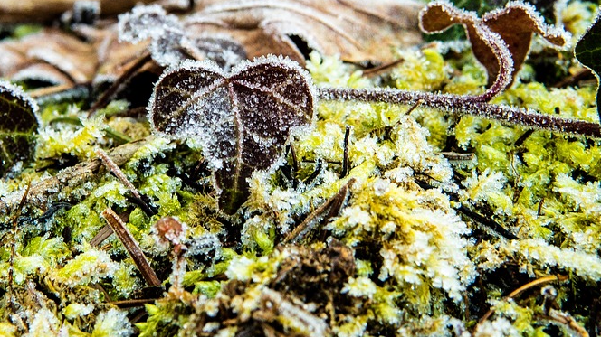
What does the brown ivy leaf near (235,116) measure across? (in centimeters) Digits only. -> 3.1
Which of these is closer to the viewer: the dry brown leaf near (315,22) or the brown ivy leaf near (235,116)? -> brown ivy leaf
